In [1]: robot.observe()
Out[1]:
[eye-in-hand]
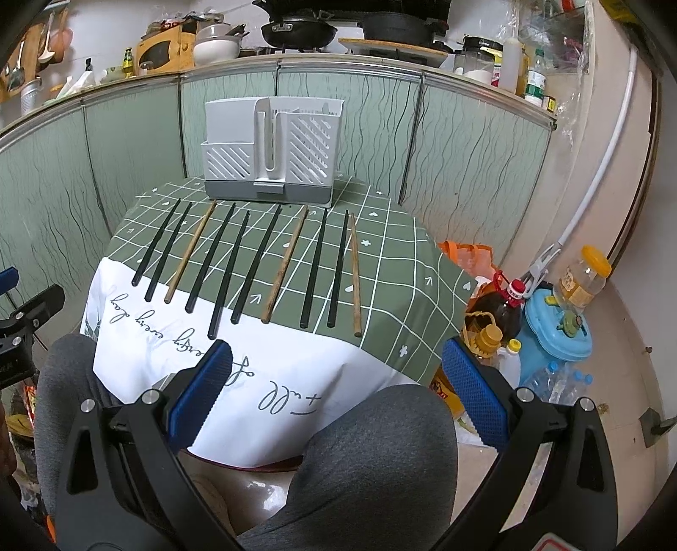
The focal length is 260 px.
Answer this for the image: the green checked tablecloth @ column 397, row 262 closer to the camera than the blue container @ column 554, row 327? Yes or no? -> Yes.
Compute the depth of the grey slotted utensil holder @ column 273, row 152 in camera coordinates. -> 0.389 m.
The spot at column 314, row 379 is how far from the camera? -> 0.220 m.
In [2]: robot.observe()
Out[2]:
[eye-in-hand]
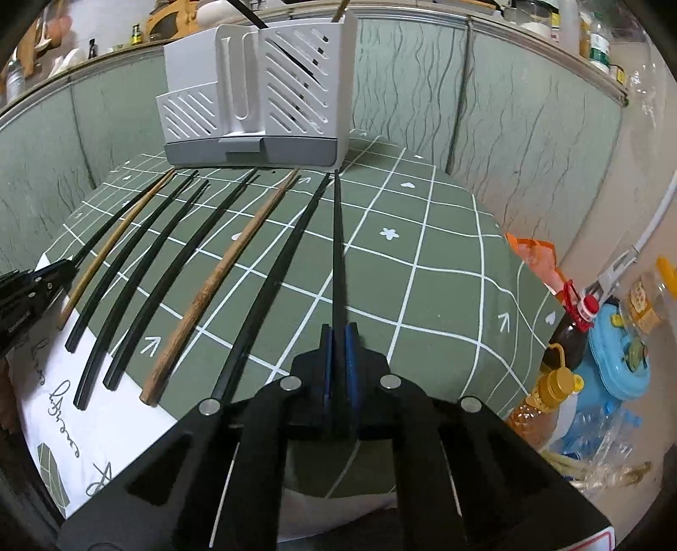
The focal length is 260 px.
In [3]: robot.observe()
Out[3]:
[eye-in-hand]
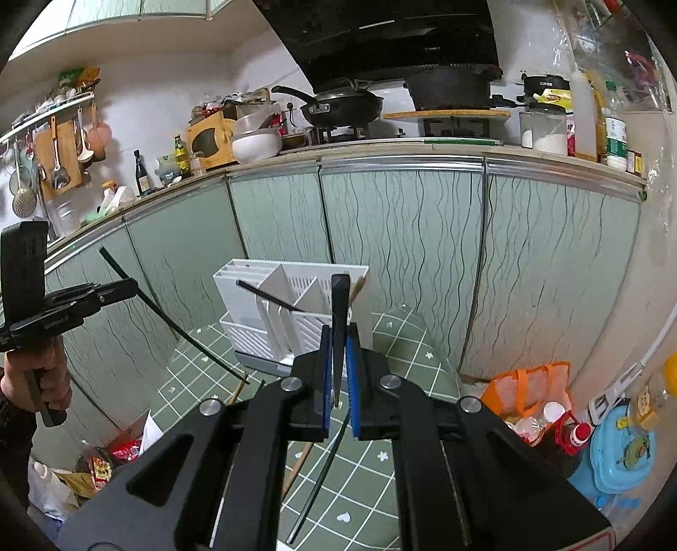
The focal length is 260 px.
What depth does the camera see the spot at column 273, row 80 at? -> 1.214 m.
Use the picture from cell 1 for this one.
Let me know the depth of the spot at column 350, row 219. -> 0.424 m.
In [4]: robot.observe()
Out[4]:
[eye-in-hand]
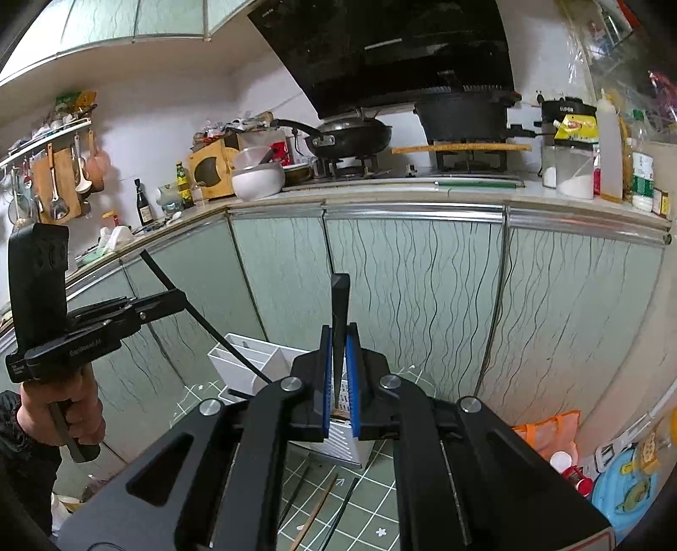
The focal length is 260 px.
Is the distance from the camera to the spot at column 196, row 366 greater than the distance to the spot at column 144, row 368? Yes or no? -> Yes.
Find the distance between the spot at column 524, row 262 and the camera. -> 0.422 m.
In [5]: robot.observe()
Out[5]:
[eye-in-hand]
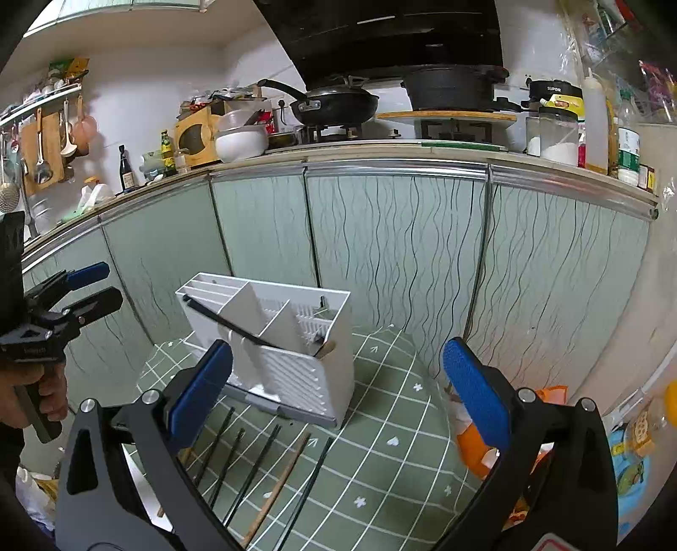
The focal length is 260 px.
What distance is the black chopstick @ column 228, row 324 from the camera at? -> 0.235 m.
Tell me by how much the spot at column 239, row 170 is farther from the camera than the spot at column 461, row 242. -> 0.245 m.
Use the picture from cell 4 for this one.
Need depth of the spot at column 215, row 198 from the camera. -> 1.189 m.
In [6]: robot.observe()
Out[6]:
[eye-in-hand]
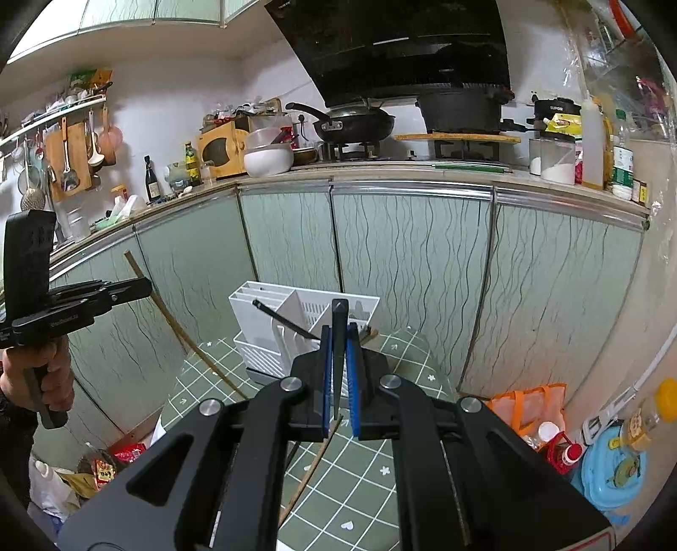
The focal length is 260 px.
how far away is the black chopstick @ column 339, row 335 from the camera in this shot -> 0.111 m.
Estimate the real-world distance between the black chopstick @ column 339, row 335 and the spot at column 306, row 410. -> 0.043 m.
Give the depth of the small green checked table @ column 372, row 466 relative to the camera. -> 0.299 m.
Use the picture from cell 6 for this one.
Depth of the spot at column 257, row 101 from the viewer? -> 1.078 m.
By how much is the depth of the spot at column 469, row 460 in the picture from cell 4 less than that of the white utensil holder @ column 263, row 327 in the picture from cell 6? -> 0.356 m.
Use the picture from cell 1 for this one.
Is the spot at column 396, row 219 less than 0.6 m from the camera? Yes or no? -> Yes.
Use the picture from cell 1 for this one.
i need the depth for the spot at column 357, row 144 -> 0.745 m.
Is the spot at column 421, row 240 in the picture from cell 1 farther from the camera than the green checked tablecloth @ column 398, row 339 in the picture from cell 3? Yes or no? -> No.
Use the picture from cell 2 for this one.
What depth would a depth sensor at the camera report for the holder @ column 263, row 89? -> 0.210 m.
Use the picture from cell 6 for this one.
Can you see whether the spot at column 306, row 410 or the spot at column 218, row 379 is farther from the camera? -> The spot at column 218, row 379.
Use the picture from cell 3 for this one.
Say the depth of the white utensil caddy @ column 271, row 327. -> 0.369 m.
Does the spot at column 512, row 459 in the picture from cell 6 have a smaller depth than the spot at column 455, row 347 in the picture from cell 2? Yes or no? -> Yes.
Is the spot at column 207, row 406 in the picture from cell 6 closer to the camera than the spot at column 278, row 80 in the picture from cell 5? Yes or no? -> Yes.
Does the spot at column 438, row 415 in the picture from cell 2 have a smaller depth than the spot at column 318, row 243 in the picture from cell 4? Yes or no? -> Yes.
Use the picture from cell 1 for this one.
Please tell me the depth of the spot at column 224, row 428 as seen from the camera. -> 0.175 m.
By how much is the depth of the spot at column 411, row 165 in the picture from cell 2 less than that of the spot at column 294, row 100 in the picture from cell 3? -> 0.921 m.
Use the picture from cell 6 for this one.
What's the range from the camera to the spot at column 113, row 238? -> 0.588 m.
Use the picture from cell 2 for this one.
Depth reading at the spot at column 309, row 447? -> 0.090 m.
